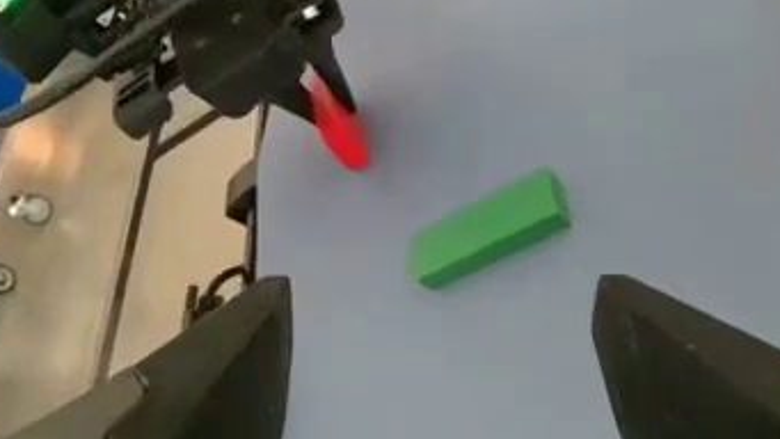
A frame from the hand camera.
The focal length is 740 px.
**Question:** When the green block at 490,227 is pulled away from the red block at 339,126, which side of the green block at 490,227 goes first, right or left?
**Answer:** Right

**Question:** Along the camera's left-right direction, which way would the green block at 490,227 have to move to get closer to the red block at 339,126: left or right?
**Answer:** Left

